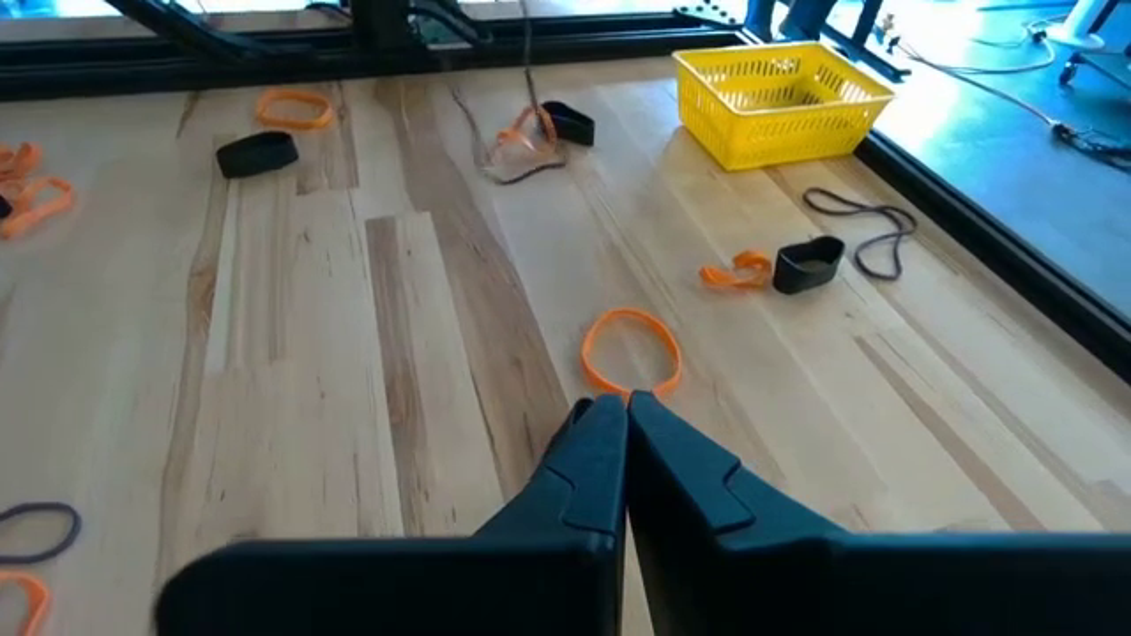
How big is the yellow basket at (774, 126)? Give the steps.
Real size ≈ 16.6 cm
Edges: (681, 113), (890, 92)
Apparent size = √((890 - 681)² + (113 - 92)²) = 210 px
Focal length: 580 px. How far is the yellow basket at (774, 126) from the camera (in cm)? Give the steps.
Distance = focal length · real size / apparent size = 580 · 16.6 / 210 = 45.8 cm
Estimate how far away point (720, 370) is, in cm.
31.8
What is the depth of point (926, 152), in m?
2.26
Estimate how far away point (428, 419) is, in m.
0.28
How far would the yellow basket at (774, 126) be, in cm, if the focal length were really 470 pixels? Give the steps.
Distance = focal length · real size / apparent size = 470 · 16.6 / 210 = 37.2 cm
